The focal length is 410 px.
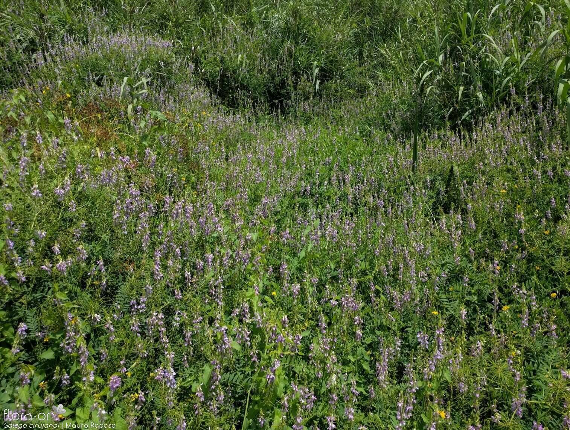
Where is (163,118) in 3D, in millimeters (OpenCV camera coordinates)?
(-1347, -1073, 4527)

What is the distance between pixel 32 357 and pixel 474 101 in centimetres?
538

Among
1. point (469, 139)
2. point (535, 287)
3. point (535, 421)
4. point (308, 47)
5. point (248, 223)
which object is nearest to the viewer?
point (535, 421)

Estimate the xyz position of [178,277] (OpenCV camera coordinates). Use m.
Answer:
(-0.72, 0.42, 2.74)

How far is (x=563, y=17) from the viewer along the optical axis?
5.92m

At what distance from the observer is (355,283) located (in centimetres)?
282

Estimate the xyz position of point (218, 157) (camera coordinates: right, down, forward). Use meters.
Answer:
(-0.78, -0.68, 4.78)

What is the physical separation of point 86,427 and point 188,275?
1029 millimetres

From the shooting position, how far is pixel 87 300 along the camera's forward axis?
2.48 m

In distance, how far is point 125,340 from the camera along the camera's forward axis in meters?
2.29

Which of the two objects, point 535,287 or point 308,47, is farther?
point 308,47

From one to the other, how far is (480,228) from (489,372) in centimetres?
139

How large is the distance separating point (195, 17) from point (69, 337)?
28.2 feet

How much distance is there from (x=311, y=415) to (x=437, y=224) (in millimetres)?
2224

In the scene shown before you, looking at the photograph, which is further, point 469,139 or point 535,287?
point 469,139

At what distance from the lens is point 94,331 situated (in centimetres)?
251

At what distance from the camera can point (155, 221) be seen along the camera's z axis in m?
3.25

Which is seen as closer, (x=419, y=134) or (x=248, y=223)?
(x=248, y=223)

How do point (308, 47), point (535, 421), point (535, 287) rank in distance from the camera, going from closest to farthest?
1. point (535, 421)
2. point (535, 287)
3. point (308, 47)

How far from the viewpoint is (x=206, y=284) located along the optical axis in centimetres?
279

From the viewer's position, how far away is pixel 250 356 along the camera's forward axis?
2301mm

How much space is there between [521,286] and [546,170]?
1.46 m

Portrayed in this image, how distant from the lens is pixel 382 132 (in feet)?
17.8
